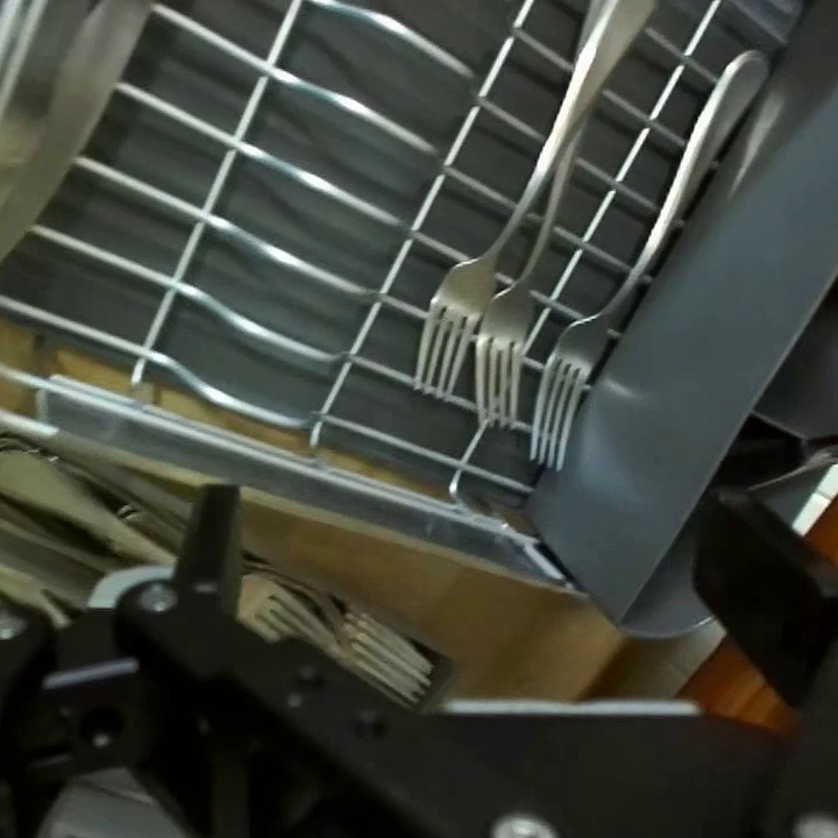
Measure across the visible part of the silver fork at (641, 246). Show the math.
Physical size ≈ 21.4 cm
Edge pixels: (532, 455), (743, 53)
Size in the image = √((743 - 532)² + (455 - 53)²) = 454 px
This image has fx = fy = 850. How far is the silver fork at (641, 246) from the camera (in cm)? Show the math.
Depth = focal length × physical size / size in the image = 850 × 21.4 / 454 = 40.1 cm
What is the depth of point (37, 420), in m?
0.298
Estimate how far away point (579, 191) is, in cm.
41.5
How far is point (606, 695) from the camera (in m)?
0.607
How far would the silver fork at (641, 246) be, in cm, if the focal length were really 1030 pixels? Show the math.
Depth = focal length × physical size / size in the image = 1030 × 21.4 / 454 = 48.6 cm
